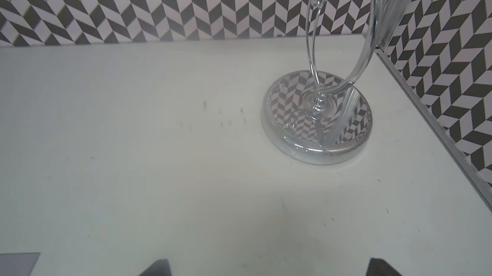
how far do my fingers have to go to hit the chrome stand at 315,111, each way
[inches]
It needs 3.5 inches right, 0.2 inches up and 8.2 inches forward.
